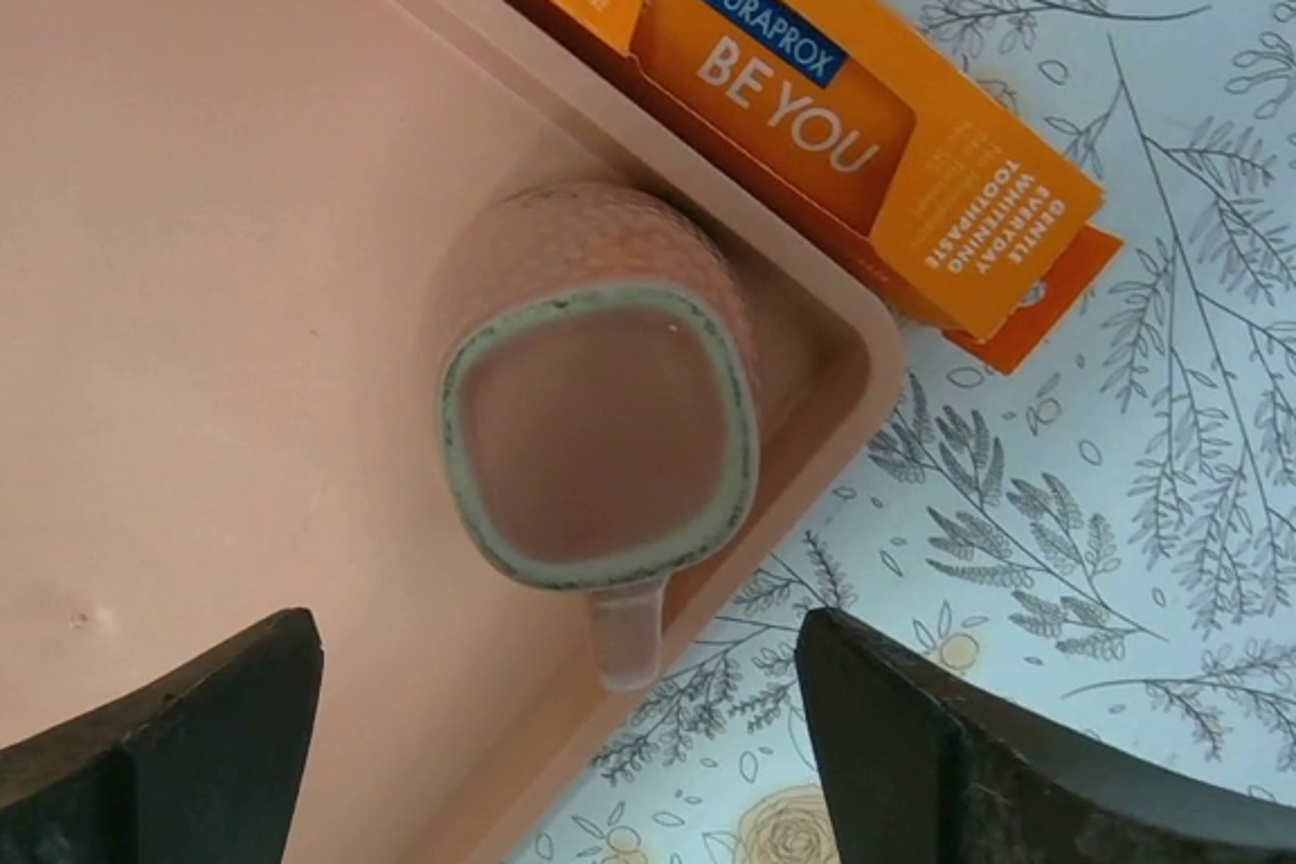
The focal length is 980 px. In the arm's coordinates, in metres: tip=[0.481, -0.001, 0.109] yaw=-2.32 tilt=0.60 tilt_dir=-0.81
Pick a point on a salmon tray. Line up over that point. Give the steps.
Salmon tray: pixel (5, 295)
Where the gripper would land: (546, 480)
Error right in the image ≈ -0.120 m
Error up in the image ≈ 0.045 m
Image right, in the arm's axes = (cos(yaw), sin(yaw)) = (cos(-2.32), sin(-2.32)) = (-0.681, -0.732)
Image up, in the arm's axes = (-sin(yaw), cos(yaw)) = (0.732, -0.681)
Move = error right * image right + error up * image up = -0.120 * (-0.681, -0.732) + 0.045 * (0.732, -0.681) = (0.115, 0.057) m
Goal = tip + move = (0.481, -0.001) + (0.115, 0.057) = (0.596, 0.056) m
Distance to move = sqrt(0.115^2 + 0.057^2) = 0.128 m
Already lined up (within 0.02 m)? 0.128 >= 0.02, so no
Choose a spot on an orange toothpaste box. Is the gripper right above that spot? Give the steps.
Orange toothpaste box: pixel (860, 127)
Where the gripper would land: (546, 480)
Error right in the image ≈ 0.064 m
Error up in the image ≈ 0.079 m
Image right, in the arm's axes = (cos(yaw), sin(yaw)) = (cos(-2.32), sin(-2.32)) = (-0.681, -0.732)
Image up, in the arm's axes = (-sin(yaw), cos(yaw)) = (0.732, -0.681)
Move = error right * image right + error up * image up = 0.064 * (-0.681, -0.732) + 0.079 * (0.732, -0.681) = (0.014, -0.101) m
Goal = tip + move = (0.481, -0.001) + (0.014, -0.101) = (0.495, -0.102) m
Distance to move = sqrt(0.014^2 + (-0.101)^2) = 0.102 m
Lined up (within 0.02 m)? 0.102 >= 0.02, so no
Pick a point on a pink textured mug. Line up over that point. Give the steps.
Pink textured mug: pixel (597, 430)
Where the gripper would land: (546, 480)
Error right in the image ≈ 0.005 m
Error up in the image ≈ 0.032 m
Image right, in the arm's axes = (cos(yaw), sin(yaw)) = (cos(-2.32), sin(-2.32)) = (-0.681, -0.732)
Image up, in the arm's axes = (-sin(yaw), cos(yaw)) = (0.732, -0.681)
Move = error right * image right + error up * image up = 0.005 * (-0.681, -0.732) + 0.032 * (0.732, -0.681) = (0.020, -0.025) m
Goal = tip + move = (0.481, -0.001) + (0.020, -0.025) = (0.501, -0.026) m
Distance to move = sqrt(0.020^2 + (-0.025)^2) = 0.032 m
Already lined up (within 0.02 m)? 0.032 >= 0.02, so no
